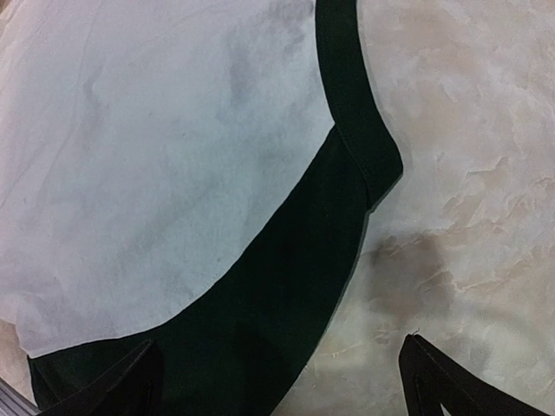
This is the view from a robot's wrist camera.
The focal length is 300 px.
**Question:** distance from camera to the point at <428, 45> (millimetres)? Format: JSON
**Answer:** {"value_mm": 140}

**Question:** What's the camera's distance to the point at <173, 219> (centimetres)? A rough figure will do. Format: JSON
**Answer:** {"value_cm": 17}

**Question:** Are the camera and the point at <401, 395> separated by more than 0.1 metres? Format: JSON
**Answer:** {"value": true}

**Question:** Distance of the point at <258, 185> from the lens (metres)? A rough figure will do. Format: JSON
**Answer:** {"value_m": 0.16}

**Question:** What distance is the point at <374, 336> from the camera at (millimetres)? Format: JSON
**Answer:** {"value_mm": 141}

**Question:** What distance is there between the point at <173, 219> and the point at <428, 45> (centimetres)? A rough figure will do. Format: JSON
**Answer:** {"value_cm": 18}

